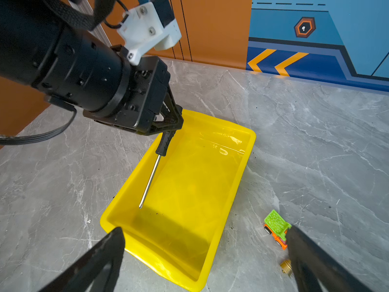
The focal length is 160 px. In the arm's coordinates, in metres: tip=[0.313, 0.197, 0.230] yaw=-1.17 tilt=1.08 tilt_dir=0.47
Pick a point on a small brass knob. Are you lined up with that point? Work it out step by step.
Small brass knob: pixel (286, 267)
Spot straight below the gripper: (223, 256)
Offset right in the image ~ 0.093 m
Offset up in the image ~ -0.013 m
Image right, in the arm's axes = (cos(yaw), sin(yaw)) = (cos(-1.17), sin(-1.17)) = (0.390, -0.921)
Image up, in the arm's axes = (-sin(yaw), cos(yaw)) = (0.921, 0.390)
Move = offset right * image right + offset up * image up = 0.093 * (0.390, -0.921) + (-0.013) * (0.921, 0.390) = (0.024, -0.091) m
Goal = tip + move = (0.313, 0.197) + (0.024, -0.091) = (0.337, 0.106) m
Distance to move = sqrt(0.024**2 + (-0.091)**2) = 0.094 m
Lined up (within 0.02 m)? 0.094 >= 0.02, so no
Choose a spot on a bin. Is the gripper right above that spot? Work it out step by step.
Bin: pixel (219, 121)
Spot straight below the gripper: (223, 256)
Offset right in the image ~ 0.006 m (measured in the arm's xy plane; from this camera angle, the point appears left of the landing spot)
Offset up in the image ~ 0.209 m
Image right, in the arm's axes = (cos(yaw), sin(yaw)) = (cos(-1.17), sin(-1.17)) = (0.390, -0.921)
Image up, in the arm's axes = (-sin(yaw), cos(yaw)) = (0.921, 0.390)
Move = offset right * image right + offset up * image up = 0.006 * (0.390, -0.921) + 0.209 * (0.921, 0.390) = (0.195, 0.076) m
Goal = tip + move = (0.313, 0.197) + (0.195, 0.076) = (0.508, 0.273) m
Distance to move = sqrt(0.195**2 + 0.076**2) = 0.209 m
Lined up (within 0.02 m)? 0.209 >= 0.02, so no
